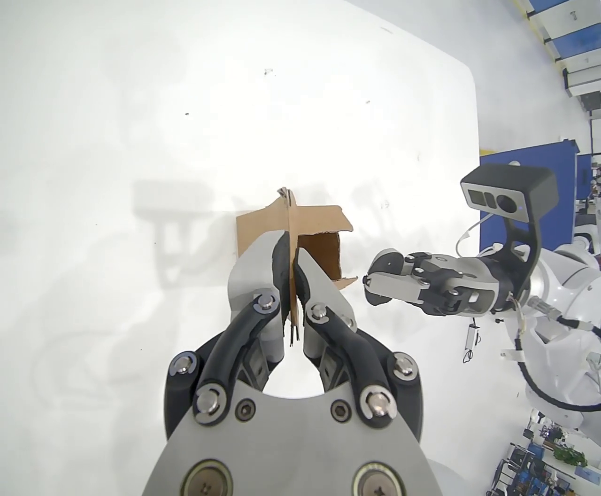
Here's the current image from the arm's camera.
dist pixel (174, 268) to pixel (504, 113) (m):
3.736
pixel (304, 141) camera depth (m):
0.299
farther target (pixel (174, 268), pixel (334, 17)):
pixel (334, 17)
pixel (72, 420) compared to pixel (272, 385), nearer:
pixel (72, 420)
